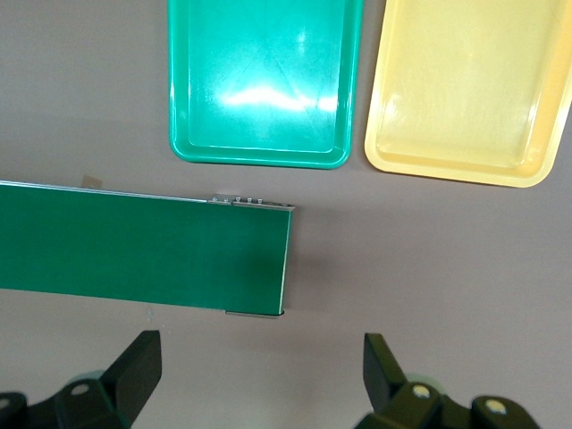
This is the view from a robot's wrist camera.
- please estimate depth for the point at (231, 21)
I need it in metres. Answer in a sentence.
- Seen from the camera, the point at (231, 21) lies at a depth of 0.469 m.
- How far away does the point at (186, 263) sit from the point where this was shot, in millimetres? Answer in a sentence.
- The point at (186, 263) has a depth from the camera of 468 mm.
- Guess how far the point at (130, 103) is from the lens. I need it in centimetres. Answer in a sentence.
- The z-distance from the camera to the point at (130, 103) is 49.4 cm.
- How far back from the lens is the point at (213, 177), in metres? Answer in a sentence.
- From the viewpoint of this photo, the point at (213, 177) is 0.514 m away.
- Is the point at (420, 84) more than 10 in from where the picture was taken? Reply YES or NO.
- YES
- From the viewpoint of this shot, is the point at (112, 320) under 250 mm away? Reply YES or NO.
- NO
